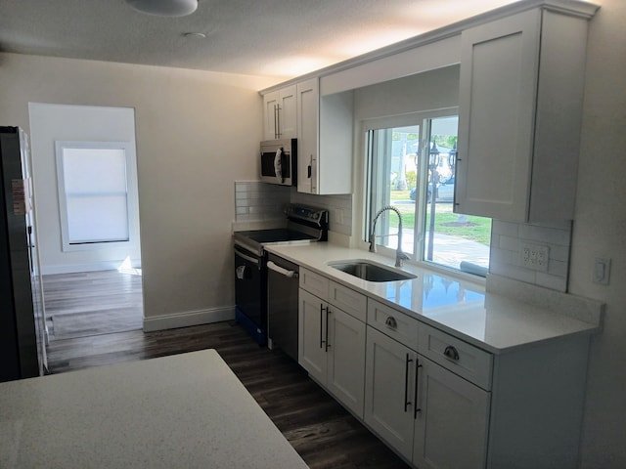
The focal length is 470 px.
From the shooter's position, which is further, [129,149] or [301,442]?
[129,149]

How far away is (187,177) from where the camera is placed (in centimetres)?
442

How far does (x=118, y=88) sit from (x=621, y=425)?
4.17 metres

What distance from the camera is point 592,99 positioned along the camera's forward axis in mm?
2020

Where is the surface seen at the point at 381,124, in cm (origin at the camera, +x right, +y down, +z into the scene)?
(52, -83, 355)

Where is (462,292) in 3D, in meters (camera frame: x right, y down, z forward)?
(0.80, 0.31, 2.55)

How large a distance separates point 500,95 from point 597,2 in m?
0.53

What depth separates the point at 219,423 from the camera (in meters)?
1.24

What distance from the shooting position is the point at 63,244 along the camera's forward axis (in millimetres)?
6832

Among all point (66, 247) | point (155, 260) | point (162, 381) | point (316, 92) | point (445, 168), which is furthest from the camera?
point (66, 247)

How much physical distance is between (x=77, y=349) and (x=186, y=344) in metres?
0.89

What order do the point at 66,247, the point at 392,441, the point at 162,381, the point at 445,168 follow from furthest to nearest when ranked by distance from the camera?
the point at 66,247 → the point at 445,168 → the point at 392,441 → the point at 162,381

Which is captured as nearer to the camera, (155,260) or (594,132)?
(594,132)

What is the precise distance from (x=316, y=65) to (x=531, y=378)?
3.11 m

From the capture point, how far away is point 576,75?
201 cm

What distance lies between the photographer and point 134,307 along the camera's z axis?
520 centimetres

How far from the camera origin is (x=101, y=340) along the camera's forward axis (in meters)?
4.21

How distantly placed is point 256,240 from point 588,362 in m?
2.68

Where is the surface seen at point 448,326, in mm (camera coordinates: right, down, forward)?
(574, 391, 2004)

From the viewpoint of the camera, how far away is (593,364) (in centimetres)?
206

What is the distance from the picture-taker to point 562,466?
2102 millimetres

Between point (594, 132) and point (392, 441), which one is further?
point (392, 441)

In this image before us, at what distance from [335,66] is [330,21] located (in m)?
0.67
